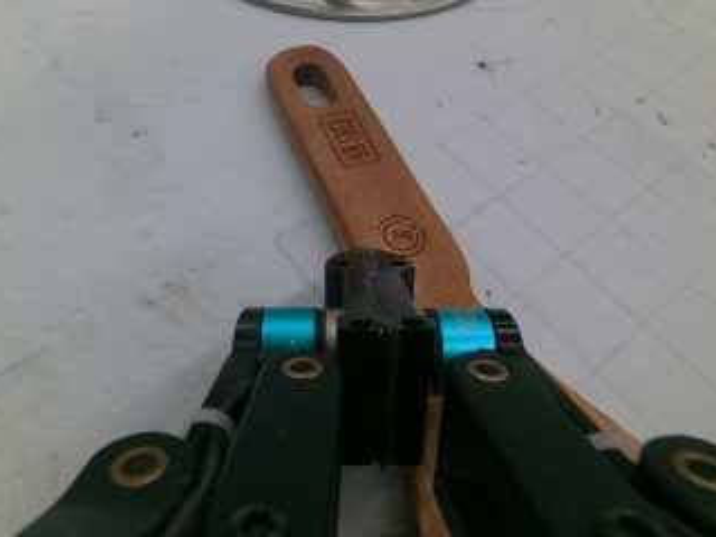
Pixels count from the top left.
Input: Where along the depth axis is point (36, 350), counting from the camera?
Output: 10.1 cm
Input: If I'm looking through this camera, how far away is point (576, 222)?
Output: 13.8 cm
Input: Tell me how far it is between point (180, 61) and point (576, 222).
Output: 13.2 cm
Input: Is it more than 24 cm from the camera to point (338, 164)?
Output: no
